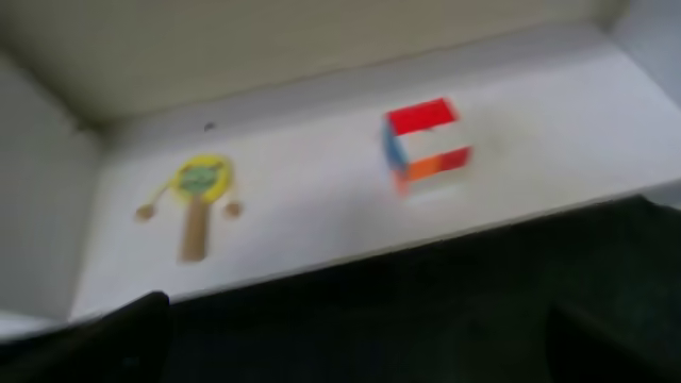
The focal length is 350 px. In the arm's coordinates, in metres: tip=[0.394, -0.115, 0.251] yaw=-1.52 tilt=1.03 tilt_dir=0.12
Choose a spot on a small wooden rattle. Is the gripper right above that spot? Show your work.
Small wooden rattle: pixel (202, 181)
Where the gripper would land: (369, 367)
Error right in the image ≈ -0.141 m
Error up in the image ≈ 0.139 m
Image right, in the arm's axes = (cos(yaw), sin(yaw)) = (cos(-1.52), sin(-1.52)) = (0.051, -0.999)
Image up, in the arm's axes = (-sin(yaw), cos(yaw)) = (0.999, 0.051)
Move = error right · image right + error up · image up = -0.141 · (0.051, -0.999) + 0.139 · (0.999, 0.051) = (0.132, 0.148) m
New position = tip + move = (0.394, -0.115) + (0.132, 0.148) = (0.526, 0.033) m
Distance to move = √(0.132² + 0.148²) = 0.198 m
Lined up (within 0.02 m)? 0.198 ≥ 0.02, so no
